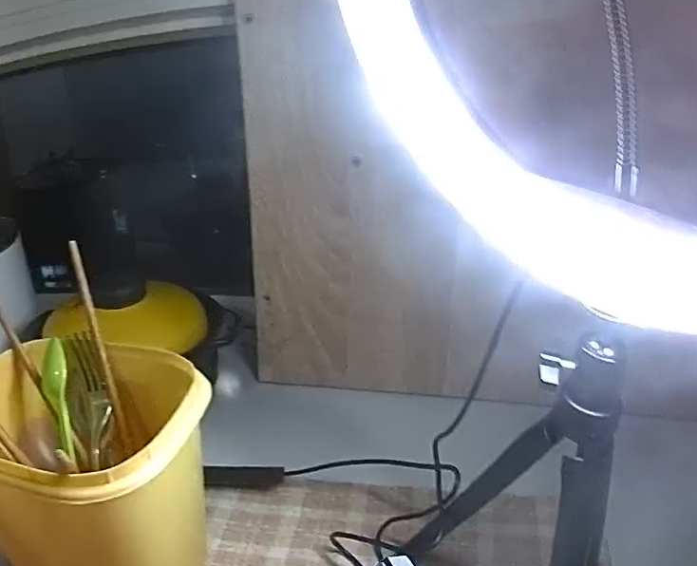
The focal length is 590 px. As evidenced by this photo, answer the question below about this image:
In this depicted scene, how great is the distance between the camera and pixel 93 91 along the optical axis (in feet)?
1.815

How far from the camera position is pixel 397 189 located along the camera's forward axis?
47.4 centimetres

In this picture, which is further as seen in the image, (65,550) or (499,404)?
(499,404)

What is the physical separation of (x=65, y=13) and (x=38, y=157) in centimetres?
19.4

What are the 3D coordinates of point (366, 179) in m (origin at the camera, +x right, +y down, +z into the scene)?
(0.017, -0.084, 0.473)

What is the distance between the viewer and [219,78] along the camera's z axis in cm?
54.7

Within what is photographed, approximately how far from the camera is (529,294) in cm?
49.1

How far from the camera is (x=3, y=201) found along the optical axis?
0.613 m

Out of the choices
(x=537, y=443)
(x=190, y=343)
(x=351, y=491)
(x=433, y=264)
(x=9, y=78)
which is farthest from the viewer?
(x=9, y=78)

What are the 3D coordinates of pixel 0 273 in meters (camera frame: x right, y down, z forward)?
(-0.321, -0.021, 0.480)

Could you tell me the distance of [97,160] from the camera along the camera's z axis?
588 mm

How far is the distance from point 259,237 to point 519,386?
0.266 m

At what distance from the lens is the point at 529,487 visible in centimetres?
42.1

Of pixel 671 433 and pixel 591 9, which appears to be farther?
pixel 671 433

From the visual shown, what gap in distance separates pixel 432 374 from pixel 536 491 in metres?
0.146

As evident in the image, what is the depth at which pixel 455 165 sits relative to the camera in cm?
24.0

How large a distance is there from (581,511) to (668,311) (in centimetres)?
10.3

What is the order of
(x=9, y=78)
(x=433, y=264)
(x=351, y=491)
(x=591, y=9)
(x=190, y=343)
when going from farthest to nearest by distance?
1. (x=9, y=78)
2. (x=433, y=264)
3. (x=190, y=343)
4. (x=351, y=491)
5. (x=591, y=9)

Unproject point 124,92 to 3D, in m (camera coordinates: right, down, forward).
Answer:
(-0.216, -0.206, 0.555)

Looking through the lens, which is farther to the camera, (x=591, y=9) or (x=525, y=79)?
(x=525, y=79)

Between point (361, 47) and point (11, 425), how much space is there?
0.960 feet

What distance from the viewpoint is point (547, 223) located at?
0.220 m

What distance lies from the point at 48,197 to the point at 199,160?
0.624 feet
